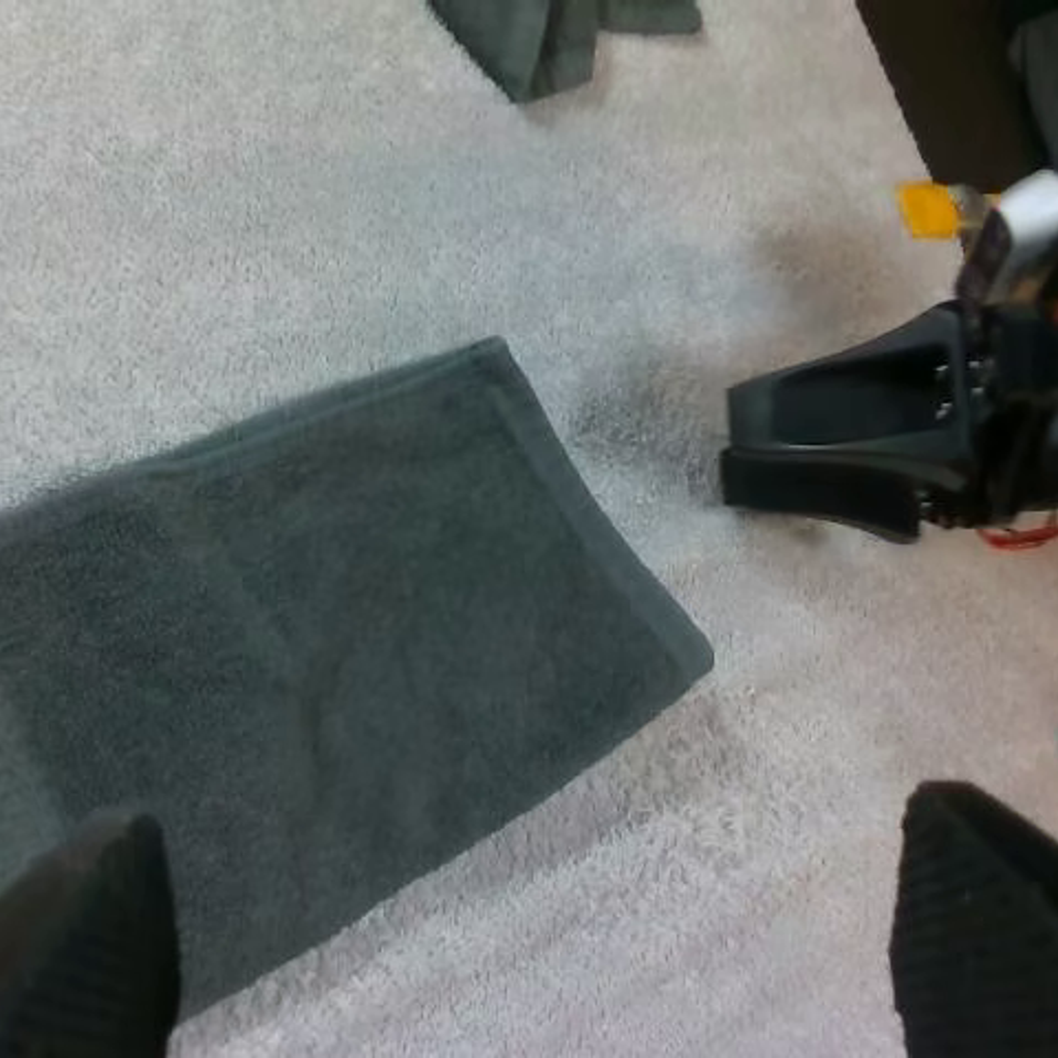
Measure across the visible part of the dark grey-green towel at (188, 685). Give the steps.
Actual span: about 14.4 cm
Endpoints: (117, 471), (281, 963)
Span in the image = sqrt((281 - 117)^2 + (963 - 471)^2) = 519 px
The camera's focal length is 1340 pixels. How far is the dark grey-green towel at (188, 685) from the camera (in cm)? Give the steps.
Distance = focal length * actual span / span in the image = 1340 * 14.4 / 519 = 37.2 cm
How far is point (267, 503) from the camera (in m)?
0.405
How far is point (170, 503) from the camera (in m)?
0.387
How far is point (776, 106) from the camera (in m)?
0.616
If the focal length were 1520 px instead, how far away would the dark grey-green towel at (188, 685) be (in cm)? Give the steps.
Distance = focal length * actual span / span in the image = 1520 * 14.4 / 519 = 42.2 cm
